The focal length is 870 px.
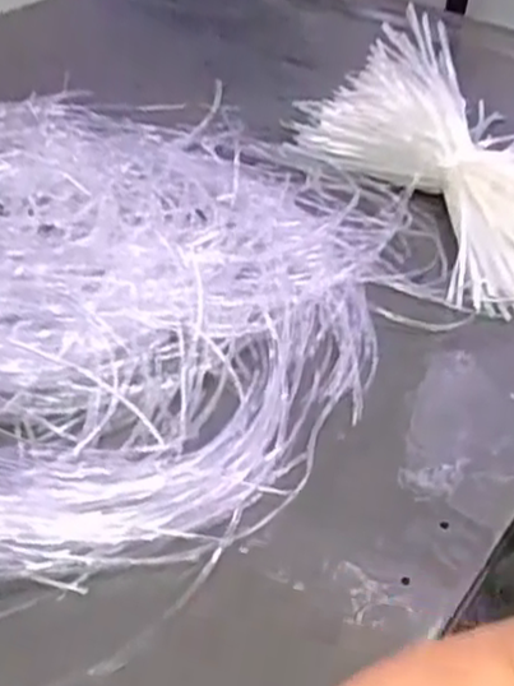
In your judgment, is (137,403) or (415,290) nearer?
(137,403)

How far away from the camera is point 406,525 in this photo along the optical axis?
0.628 m

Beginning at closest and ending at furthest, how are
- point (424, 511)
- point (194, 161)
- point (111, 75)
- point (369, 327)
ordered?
point (424, 511) < point (369, 327) < point (194, 161) < point (111, 75)

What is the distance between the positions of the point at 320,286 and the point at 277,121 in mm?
358

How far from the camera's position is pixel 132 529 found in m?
0.552

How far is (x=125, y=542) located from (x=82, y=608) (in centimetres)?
5.1

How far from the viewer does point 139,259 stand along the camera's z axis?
0.736 meters

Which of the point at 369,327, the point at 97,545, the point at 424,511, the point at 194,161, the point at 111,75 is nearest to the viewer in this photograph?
the point at 97,545

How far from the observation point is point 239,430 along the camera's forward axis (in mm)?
668

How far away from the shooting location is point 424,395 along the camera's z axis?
726 mm

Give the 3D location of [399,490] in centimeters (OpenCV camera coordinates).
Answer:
(10.8, 11.1, 64.8)

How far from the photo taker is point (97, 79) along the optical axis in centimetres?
147.8

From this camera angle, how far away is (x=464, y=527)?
63.1 centimetres

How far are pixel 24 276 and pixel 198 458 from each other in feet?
0.720

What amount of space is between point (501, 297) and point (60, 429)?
0.411m

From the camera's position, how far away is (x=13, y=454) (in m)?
0.613

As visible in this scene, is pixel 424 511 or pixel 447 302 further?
pixel 447 302

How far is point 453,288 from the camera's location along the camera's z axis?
82.8cm

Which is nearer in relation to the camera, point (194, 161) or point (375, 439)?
point (375, 439)

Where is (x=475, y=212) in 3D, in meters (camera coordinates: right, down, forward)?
(0.213, -0.124, 0.874)

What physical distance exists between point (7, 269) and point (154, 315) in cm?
12.9

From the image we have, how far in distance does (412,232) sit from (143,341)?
0.325 m

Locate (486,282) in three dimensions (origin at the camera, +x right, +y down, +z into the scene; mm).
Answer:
(212, -54, 822)
